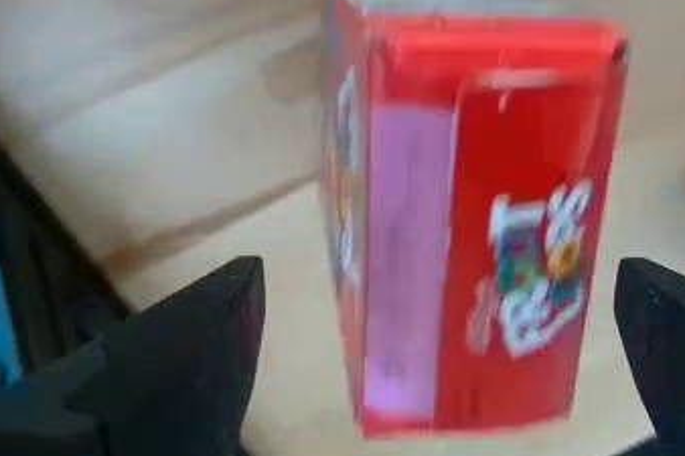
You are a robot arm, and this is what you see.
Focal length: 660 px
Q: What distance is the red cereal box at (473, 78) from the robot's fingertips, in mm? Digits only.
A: 37
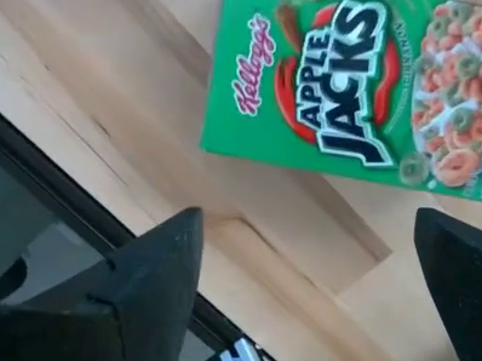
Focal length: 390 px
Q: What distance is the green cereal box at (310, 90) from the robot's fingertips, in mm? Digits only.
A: 48
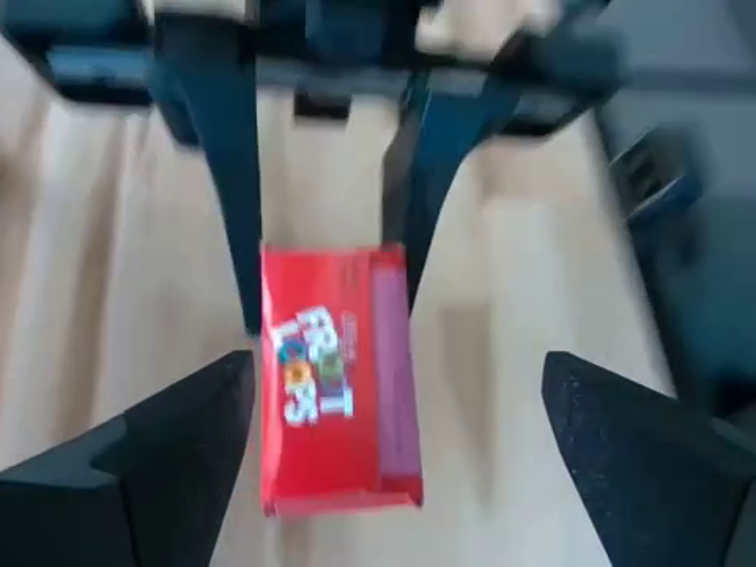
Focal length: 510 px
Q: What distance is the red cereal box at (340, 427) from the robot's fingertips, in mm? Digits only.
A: 23
